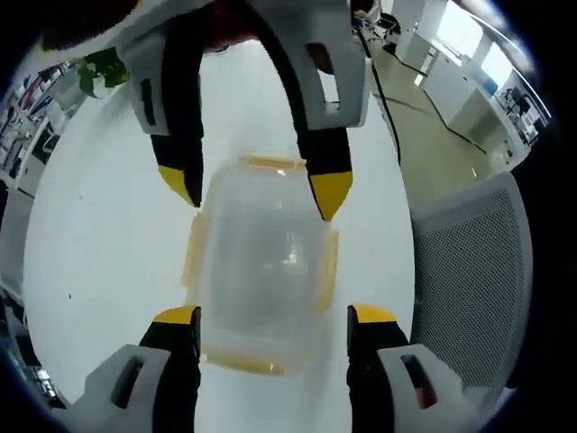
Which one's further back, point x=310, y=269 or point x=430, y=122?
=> Point x=430, y=122 sits farther back.
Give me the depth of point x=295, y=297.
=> 7.8 inches from the camera.
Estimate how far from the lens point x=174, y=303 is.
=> That's 7.5 inches.
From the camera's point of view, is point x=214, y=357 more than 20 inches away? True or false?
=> False.
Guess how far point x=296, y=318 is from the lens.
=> Maybe 7.5 inches.
